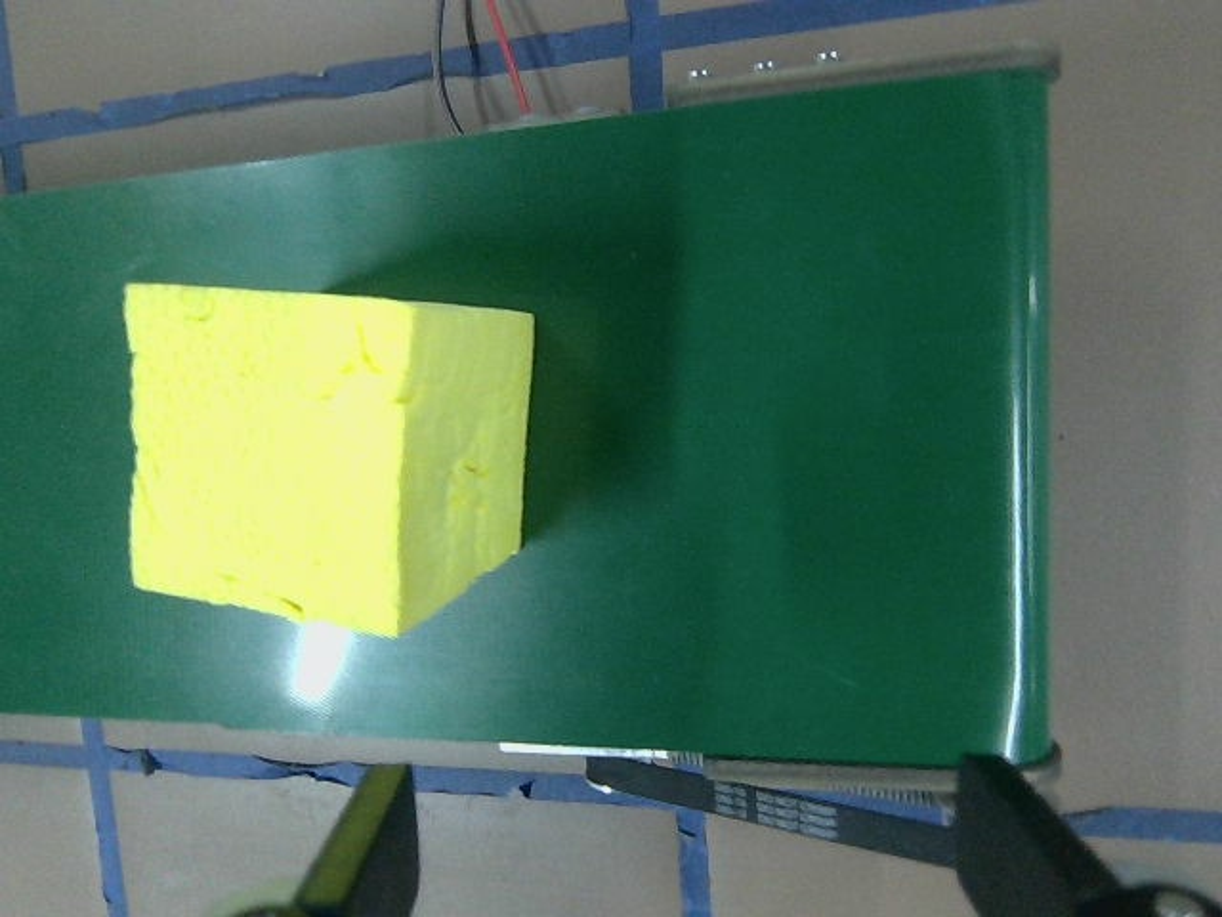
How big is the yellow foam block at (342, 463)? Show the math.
Real size ≈ 8.0 cm
Opposite edges: (139, 451), (522, 475)
Apparent size = √((522 − 139)² + (475 − 451)²) = 384 px
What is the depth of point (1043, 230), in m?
0.18
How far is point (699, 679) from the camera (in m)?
0.21
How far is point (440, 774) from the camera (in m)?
0.31
